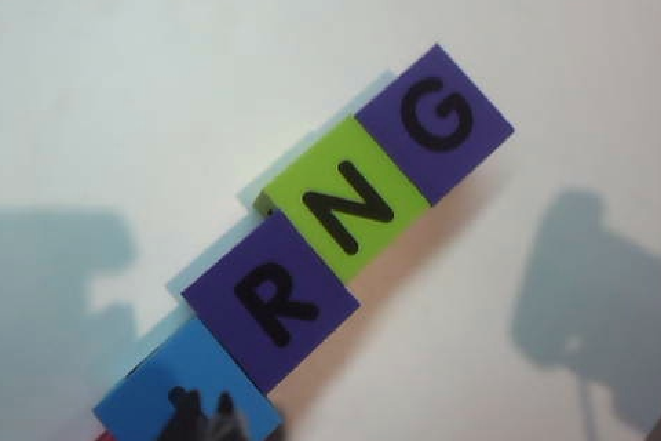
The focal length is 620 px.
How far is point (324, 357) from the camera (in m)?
0.289
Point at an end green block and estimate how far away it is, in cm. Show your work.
Position in the image: (349, 200)
Edge pixels: (299, 157), (384, 247)
Span in pixels = √((384 − 299)² + (247 − 157)²) = 124 px
Real span ≈ 5.0 cm
Depth = focal length × real span / span in pixels = 620 × 5.0 / 124 = 25.0 cm
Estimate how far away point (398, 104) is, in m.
0.262
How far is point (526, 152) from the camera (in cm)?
31.7
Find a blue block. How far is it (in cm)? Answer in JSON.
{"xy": [135, 412], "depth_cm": 23.0}
